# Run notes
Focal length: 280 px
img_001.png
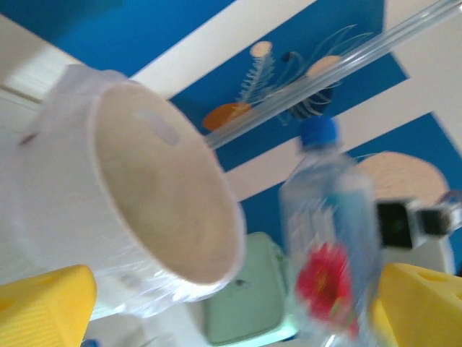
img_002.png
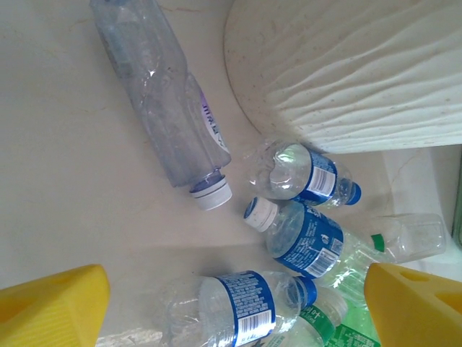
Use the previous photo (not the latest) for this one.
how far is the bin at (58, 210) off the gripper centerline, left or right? 6 inches left
